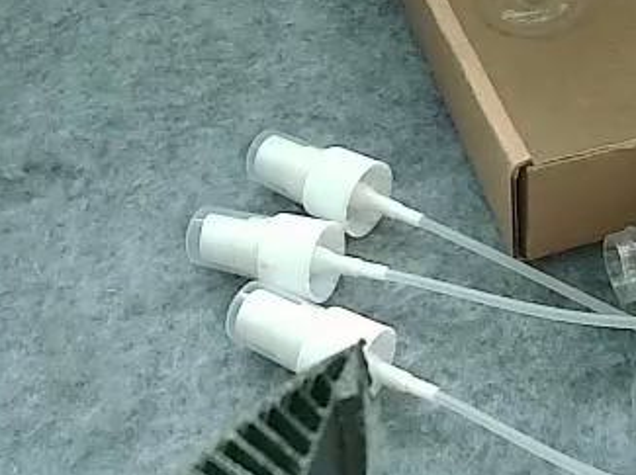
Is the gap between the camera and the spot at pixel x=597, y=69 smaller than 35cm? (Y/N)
Y
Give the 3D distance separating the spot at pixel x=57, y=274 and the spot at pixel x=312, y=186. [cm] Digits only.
8.2
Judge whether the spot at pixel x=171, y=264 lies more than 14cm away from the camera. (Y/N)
Y
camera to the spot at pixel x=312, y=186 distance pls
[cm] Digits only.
25.2
